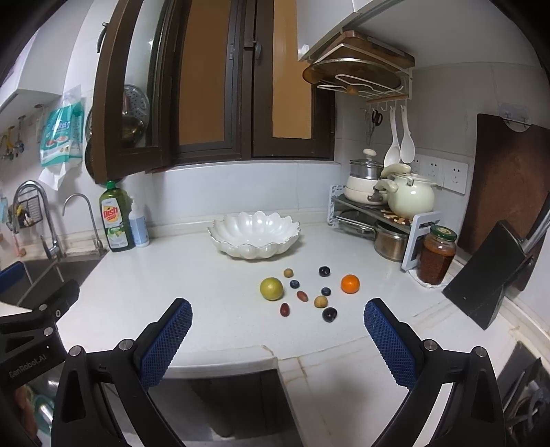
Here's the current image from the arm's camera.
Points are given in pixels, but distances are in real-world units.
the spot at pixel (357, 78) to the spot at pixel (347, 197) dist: 420 millimeters.
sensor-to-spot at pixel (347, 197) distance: 730 millimeters.
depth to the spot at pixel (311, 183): 823 millimeters.
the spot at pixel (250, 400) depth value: 283 millimeters.
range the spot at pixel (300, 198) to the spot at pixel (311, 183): 76 millimeters.
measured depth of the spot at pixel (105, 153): 356 millimeters.
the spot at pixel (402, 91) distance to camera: 471 millimeters.
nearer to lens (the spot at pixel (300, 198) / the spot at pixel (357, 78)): The spot at pixel (357, 78).
